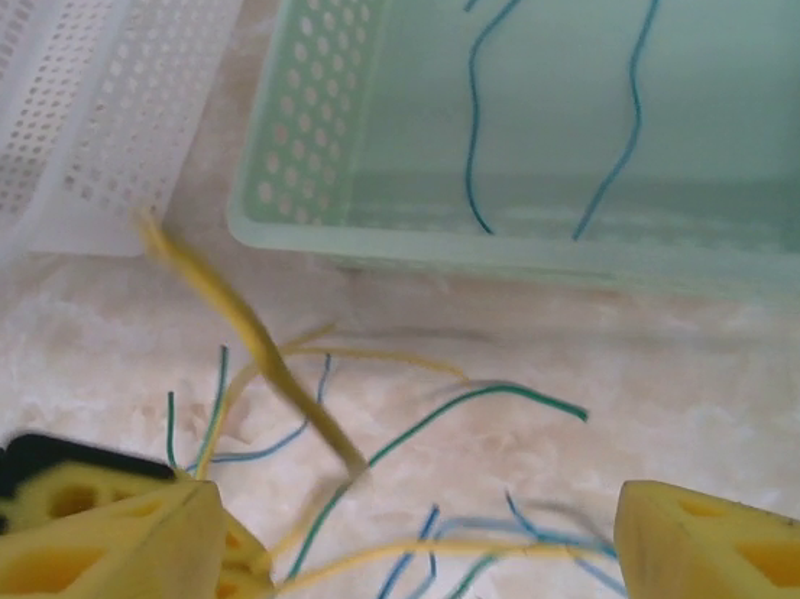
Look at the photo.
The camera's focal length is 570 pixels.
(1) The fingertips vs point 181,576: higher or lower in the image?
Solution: higher
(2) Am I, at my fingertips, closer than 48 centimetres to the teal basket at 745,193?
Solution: yes
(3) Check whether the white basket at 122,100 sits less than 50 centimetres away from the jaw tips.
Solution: yes
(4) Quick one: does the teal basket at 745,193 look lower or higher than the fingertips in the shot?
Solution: higher
